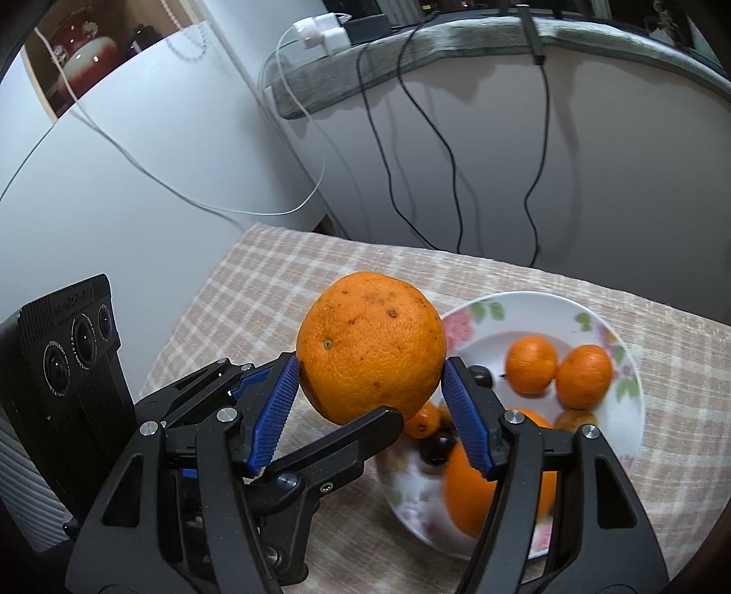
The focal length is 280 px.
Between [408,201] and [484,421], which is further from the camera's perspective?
[408,201]

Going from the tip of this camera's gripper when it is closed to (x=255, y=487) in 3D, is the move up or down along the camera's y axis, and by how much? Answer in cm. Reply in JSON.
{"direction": "down", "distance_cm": 2.1}

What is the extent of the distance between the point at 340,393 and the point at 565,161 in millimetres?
363

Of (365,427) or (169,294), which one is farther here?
(169,294)

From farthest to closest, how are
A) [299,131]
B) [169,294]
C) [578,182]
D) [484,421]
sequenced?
[299,131], [169,294], [578,182], [484,421]

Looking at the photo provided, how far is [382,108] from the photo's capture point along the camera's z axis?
0.342 m

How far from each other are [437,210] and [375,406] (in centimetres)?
42.4

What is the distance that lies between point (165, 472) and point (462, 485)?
0.123m

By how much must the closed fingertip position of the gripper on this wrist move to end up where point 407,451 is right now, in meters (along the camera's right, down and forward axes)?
(0.024, 0.067, 0.027)

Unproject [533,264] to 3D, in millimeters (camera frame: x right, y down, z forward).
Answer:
(295, -43, 437)

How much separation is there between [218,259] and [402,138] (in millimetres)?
363

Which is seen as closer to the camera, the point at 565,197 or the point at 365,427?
the point at 365,427

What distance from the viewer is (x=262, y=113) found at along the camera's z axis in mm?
430

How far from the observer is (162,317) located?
1.212 ft

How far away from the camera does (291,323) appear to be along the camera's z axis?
289 mm

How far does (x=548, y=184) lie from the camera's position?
0.304 m

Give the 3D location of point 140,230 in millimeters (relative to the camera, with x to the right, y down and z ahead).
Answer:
(-342, -87, 315)

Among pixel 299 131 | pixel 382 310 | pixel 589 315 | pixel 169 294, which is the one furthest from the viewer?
pixel 299 131

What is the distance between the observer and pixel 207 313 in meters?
0.368

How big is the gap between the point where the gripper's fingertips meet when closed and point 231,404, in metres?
0.081

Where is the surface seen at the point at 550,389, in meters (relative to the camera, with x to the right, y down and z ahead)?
(0.126, 0.069, 0.155)

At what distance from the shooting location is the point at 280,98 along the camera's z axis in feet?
1.250

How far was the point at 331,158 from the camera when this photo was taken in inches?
18.97

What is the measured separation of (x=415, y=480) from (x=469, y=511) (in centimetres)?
5.4

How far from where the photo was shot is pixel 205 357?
0.312m

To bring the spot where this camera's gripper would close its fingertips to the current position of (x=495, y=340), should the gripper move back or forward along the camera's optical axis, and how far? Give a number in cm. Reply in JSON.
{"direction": "forward", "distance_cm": 5.4}

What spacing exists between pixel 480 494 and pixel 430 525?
0.051 metres
